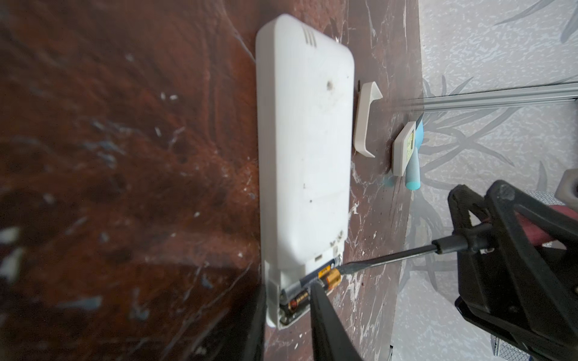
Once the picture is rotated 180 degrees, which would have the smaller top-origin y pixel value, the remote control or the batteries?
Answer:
the batteries
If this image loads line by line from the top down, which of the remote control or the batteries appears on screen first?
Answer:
the remote control
